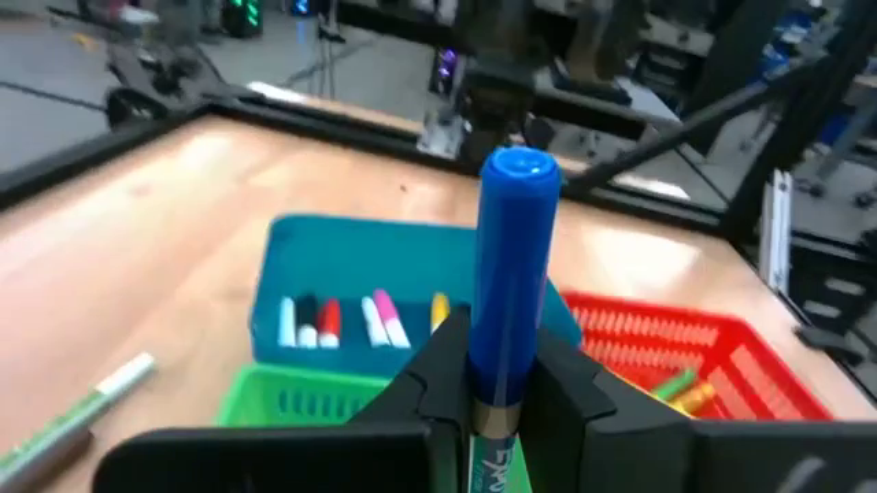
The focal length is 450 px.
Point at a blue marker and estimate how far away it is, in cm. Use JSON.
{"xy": [522, 171], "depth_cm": 6.3}
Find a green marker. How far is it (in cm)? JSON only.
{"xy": [32, 458], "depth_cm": 20.0}
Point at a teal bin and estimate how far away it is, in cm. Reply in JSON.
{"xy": [336, 258], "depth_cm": 31.5}
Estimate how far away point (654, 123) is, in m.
0.850
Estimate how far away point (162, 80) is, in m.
2.113
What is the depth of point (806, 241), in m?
0.598
